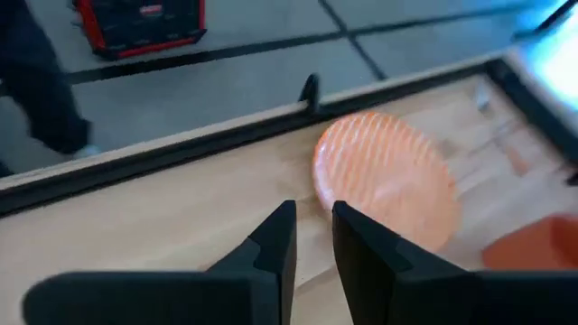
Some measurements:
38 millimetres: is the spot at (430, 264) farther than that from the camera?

Yes.

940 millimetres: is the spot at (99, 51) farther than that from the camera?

Yes.

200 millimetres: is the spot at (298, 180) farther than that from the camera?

Yes.

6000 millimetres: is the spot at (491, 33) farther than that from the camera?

No.

